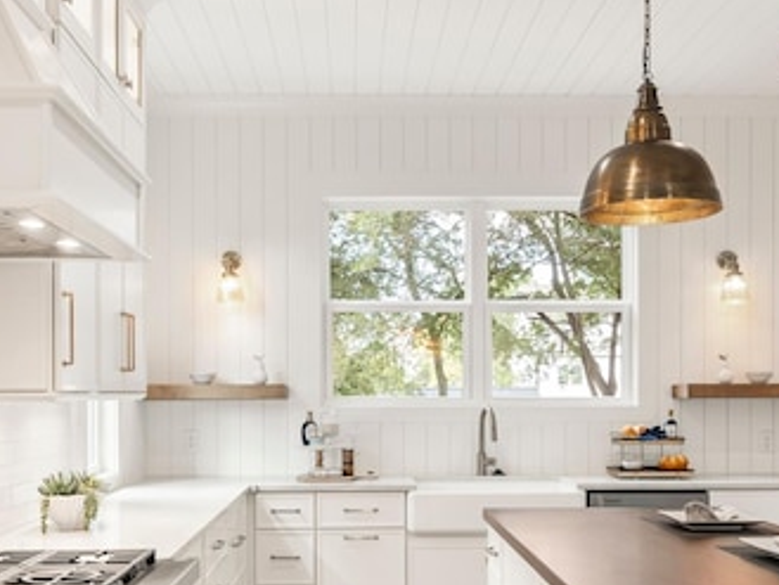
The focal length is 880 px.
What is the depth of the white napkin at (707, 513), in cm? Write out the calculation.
Endpoints: (682, 517), (742, 517)
Real size ~ 18.7 cm
Size in the image = 742 - 682 = 60 px
Depth = focal length * real size / size in the image = 880 * 18.7 / 60 = 274.3 cm
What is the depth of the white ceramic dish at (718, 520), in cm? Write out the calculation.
Endpoints: (657, 517), (764, 524)
Real size ~ 32.6 cm
Size in the image = sqrt((764 - 657)**2 + (524 - 517)**2) = 107 px
Depth = focal length * real size / size in the image = 880 * 32.6 / 107 = 268.1 cm
